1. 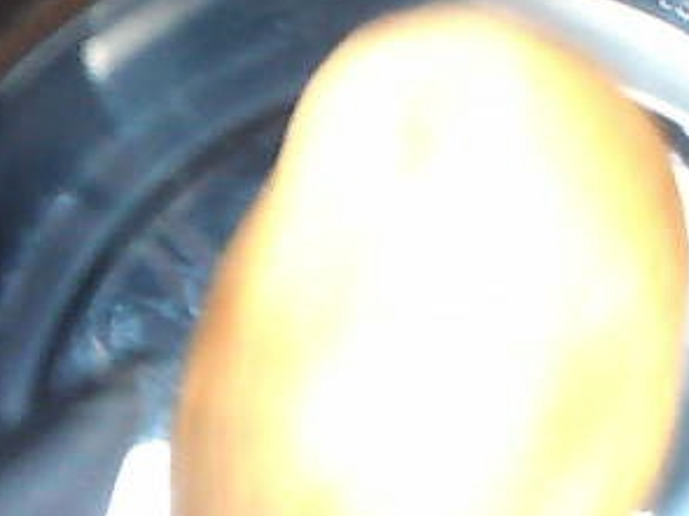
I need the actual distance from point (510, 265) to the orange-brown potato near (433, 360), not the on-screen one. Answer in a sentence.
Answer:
In the real scene, point (510, 265) and the orange-brown potato near (433, 360) are separated by 14 mm, point to point.
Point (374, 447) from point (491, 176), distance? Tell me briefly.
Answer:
The distance separating point (374, 447) and point (491, 176) is roughly 33 mm.
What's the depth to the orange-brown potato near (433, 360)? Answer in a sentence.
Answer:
The image puts the orange-brown potato near (433, 360) at a depth of 114 mm.
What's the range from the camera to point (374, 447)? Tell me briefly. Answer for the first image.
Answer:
The camera sees point (374, 447) at a depth of 113 mm.
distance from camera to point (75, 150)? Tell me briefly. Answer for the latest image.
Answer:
The camera sees point (75, 150) at a depth of 163 mm.
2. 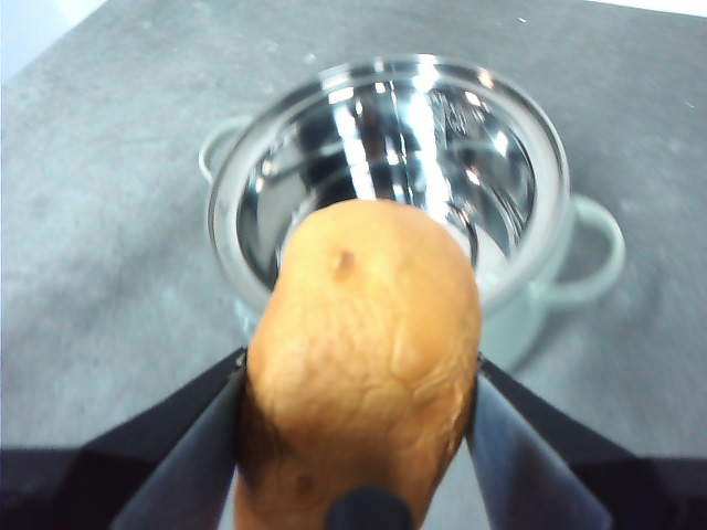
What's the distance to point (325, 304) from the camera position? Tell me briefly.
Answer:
Along the camera's viewing axis, point (325, 304) is 98 mm out.
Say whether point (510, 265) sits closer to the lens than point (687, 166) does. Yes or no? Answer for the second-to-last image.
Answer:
yes
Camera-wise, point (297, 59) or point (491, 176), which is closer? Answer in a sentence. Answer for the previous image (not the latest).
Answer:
In the comparison between point (297, 59) and point (491, 176), the closer to the camera is point (491, 176).
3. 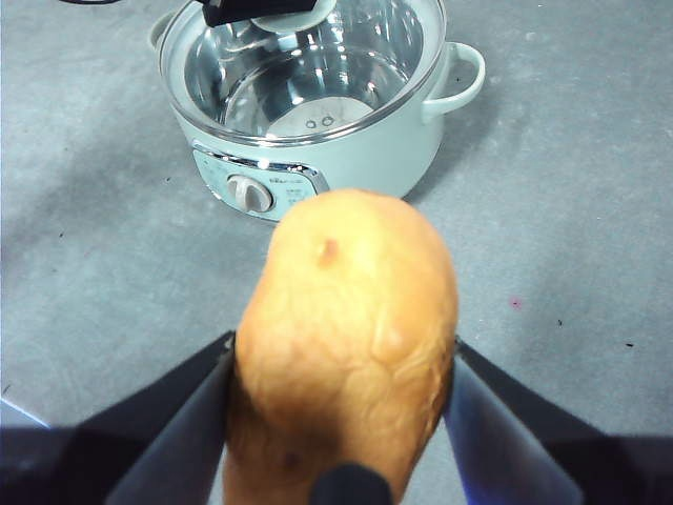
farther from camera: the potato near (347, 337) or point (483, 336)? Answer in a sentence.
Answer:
Of the potato near (347, 337) and point (483, 336), the one with the larger depth is point (483, 336).
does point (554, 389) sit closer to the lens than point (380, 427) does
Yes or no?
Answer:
no
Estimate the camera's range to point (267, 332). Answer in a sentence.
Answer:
Relative to the camera, point (267, 332) sits at a depth of 97 mm.
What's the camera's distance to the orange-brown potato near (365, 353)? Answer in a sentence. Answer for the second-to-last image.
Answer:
The range from the camera to the orange-brown potato near (365, 353) is 93 mm.
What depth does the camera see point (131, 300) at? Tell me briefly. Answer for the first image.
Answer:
The distance between the lens and point (131, 300) is 179 mm.
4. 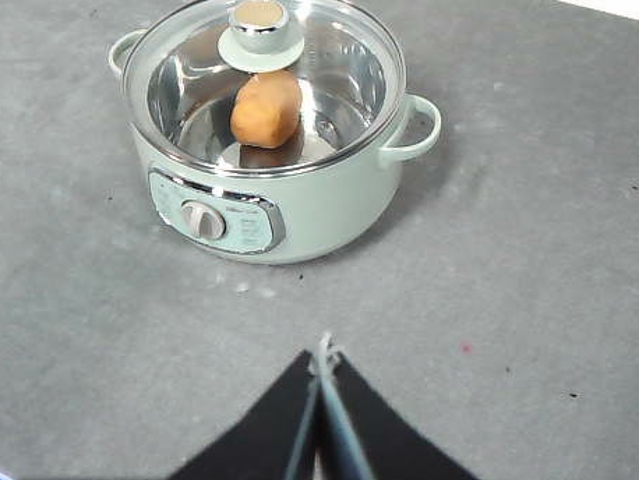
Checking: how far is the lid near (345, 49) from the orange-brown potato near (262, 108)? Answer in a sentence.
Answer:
From the lid near (345, 49) to the orange-brown potato near (262, 108) it is 95 mm.
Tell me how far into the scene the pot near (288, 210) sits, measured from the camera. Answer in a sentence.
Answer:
In this image, the depth of the pot near (288, 210) is roughly 498 mm.
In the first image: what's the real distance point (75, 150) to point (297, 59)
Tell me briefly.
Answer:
The straight-line distance between point (75, 150) and point (297, 59) is 36 mm.
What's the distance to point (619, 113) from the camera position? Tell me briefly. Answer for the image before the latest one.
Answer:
The distance from the camera to point (619, 113) is 486 mm.
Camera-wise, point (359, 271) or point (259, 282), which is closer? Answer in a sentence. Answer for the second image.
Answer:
Of point (359, 271) and point (259, 282), the camera is closer to point (359, 271).
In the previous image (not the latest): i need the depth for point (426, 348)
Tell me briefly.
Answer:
The scene depth at point (426, 348) is 98 mm.
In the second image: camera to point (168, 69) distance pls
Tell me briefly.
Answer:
The distance between the lens and point (168, 69) is 666 mm.
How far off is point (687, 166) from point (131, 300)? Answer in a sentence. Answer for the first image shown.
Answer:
Taking depth into account, point (131, 300) and point (687, 166) are 93 mm apart.
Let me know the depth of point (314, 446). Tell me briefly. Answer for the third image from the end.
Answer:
Looking through the camera, point (314, 446) is about 93 mm away.
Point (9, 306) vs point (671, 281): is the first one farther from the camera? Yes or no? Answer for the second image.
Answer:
yes
